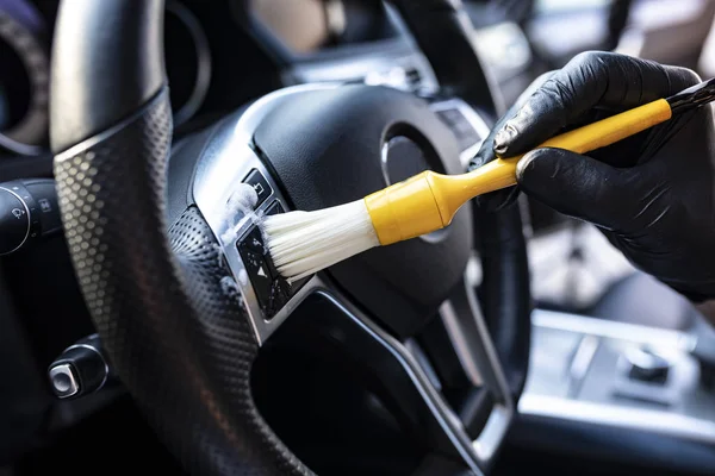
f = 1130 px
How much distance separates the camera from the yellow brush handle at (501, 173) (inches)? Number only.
22
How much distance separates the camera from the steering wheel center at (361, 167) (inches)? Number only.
25
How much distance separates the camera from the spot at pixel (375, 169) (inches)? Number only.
25
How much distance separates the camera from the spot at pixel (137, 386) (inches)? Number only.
18
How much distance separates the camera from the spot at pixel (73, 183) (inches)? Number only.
18
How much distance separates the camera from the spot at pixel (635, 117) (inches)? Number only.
23
